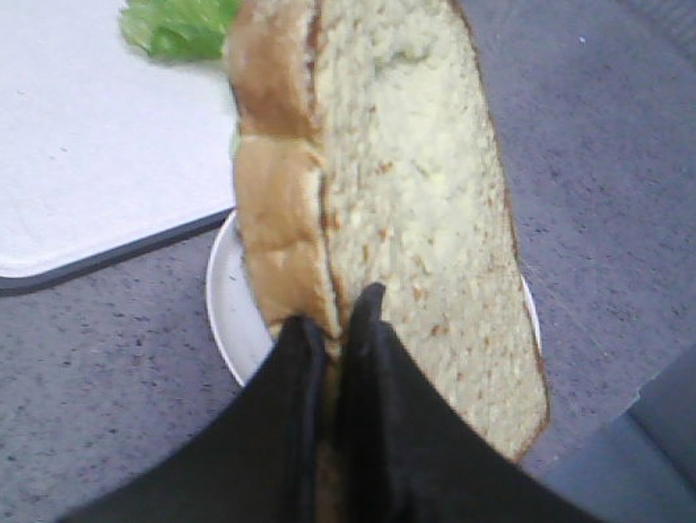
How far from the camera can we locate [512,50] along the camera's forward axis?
21.76 inches

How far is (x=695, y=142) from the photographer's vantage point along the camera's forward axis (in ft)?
1.779

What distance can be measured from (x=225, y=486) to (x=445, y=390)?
96mm

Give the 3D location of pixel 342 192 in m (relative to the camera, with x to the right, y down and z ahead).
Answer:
(-0.001, -0.013, 0.121)

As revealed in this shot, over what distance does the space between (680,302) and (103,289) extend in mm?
358

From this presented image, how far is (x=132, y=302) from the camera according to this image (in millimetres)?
332

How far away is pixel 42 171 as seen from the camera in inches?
13.94

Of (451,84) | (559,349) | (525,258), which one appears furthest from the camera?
(525,258)

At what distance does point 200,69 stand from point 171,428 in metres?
0.245

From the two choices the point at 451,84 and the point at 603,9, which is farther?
the point at 603,9

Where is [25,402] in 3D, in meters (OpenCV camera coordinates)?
(-0.143, 0.062, 0.293)

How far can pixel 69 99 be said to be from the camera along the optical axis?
0.388 m

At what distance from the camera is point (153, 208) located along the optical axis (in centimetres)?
35.9

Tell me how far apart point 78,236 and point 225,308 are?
86 mm

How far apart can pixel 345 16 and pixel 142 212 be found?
26.0 centimetres

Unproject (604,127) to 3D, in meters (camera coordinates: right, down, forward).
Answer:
(0.209, -0.109, 0.522)

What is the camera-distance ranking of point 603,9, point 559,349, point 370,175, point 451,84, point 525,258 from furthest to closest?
point 603,9, point 525,258, point 559,349, point 451,84, point 370,175

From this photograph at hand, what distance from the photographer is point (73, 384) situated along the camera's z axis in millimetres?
302

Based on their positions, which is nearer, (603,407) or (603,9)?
(603,407)

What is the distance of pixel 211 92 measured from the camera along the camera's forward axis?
422 mm

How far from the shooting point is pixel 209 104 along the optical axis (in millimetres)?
416
